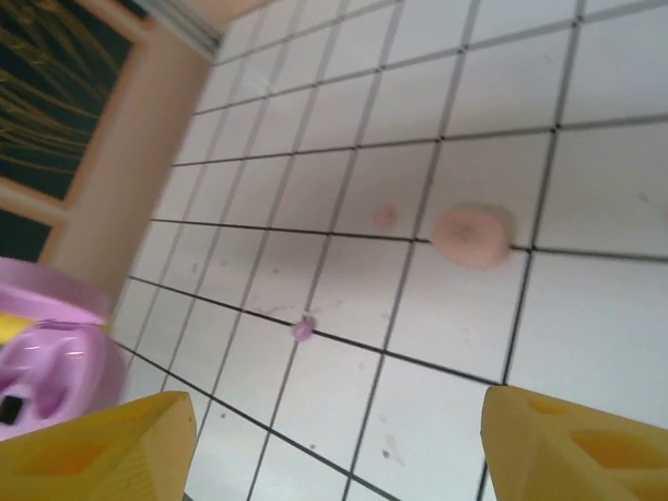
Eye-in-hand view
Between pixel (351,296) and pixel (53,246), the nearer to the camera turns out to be pixel (351,296).
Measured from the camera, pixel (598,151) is 31 cm away.
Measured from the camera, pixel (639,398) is 25 cm away.
